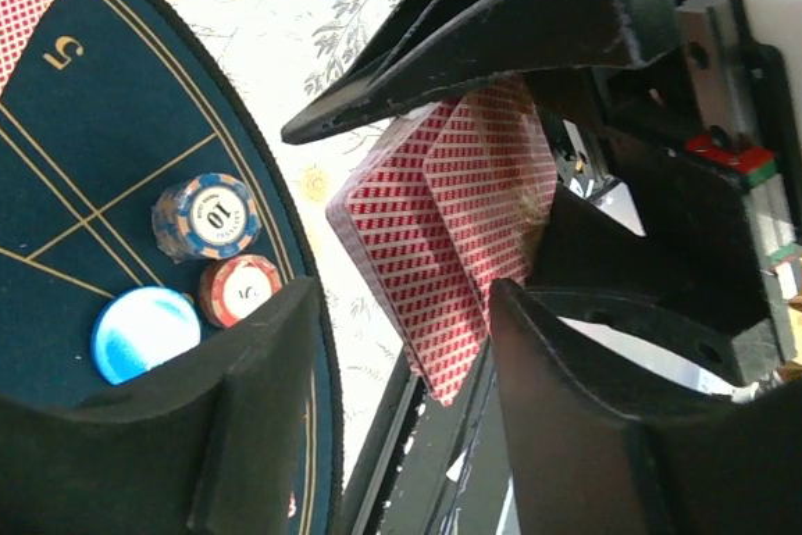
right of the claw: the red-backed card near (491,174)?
Yes.
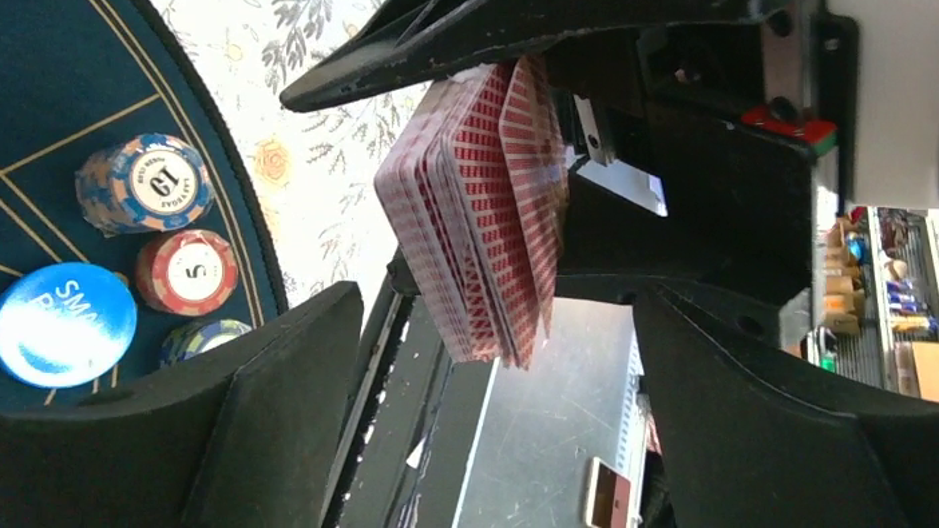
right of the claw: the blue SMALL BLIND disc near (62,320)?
No.
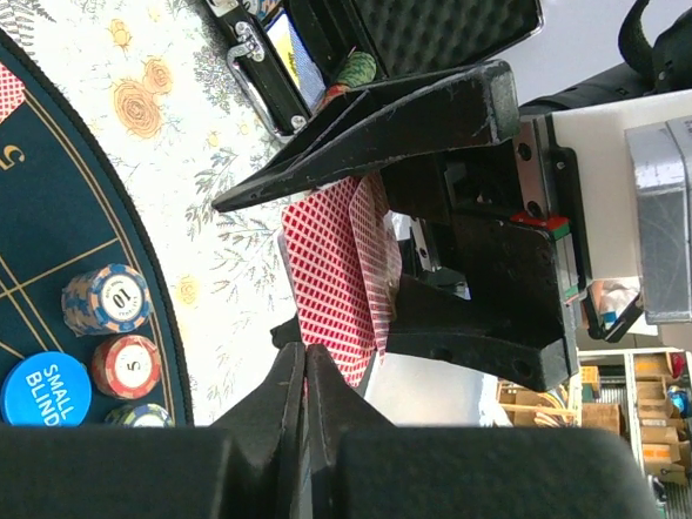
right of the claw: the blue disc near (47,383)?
No.
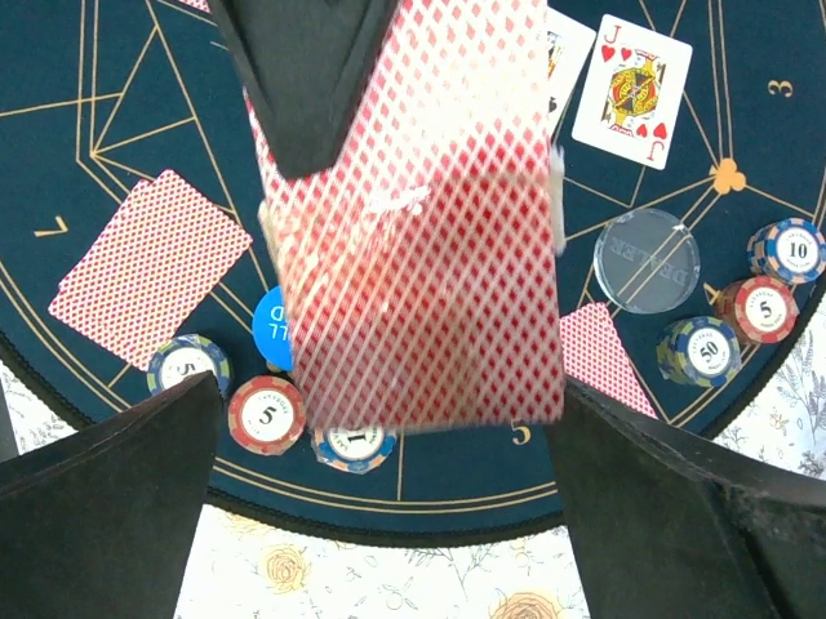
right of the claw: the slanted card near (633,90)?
Yes.
